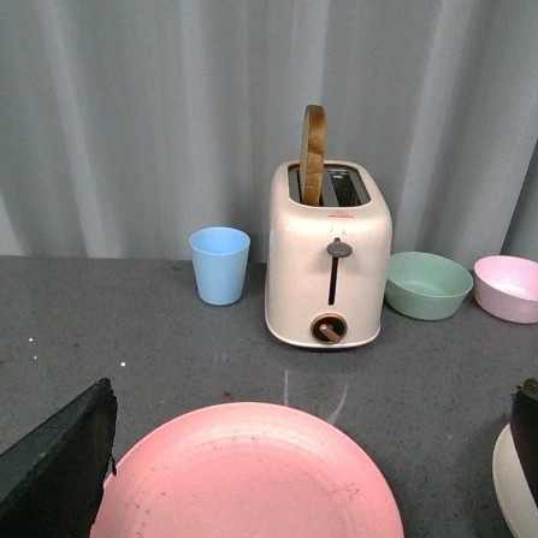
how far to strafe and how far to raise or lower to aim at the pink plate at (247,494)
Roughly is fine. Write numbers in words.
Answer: left by three centimetres / down by twenty-eight centimetres
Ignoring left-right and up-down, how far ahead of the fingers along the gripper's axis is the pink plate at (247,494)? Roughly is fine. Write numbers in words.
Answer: nineteen centimetres
